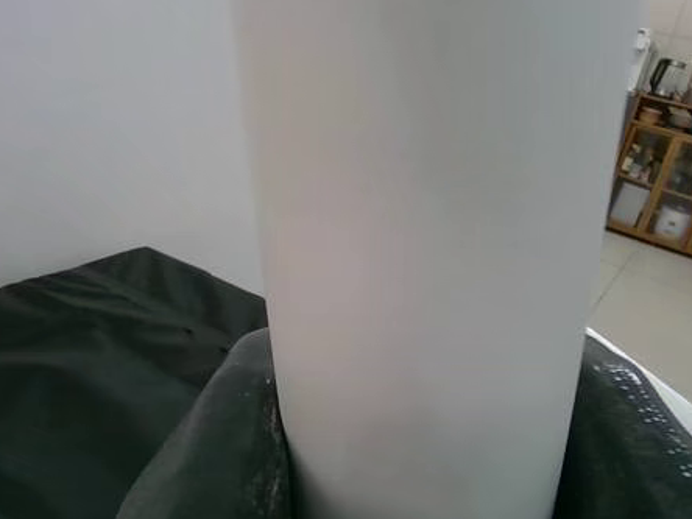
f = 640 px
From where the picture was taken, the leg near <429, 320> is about 55 millimetres away.
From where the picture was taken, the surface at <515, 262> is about 55 millimetres away.
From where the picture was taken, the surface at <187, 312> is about 610 millimetres away.
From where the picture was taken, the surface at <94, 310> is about 591 millimetres away.
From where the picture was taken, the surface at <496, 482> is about 60 millimetres away.
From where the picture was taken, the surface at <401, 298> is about 55 millimetres away.
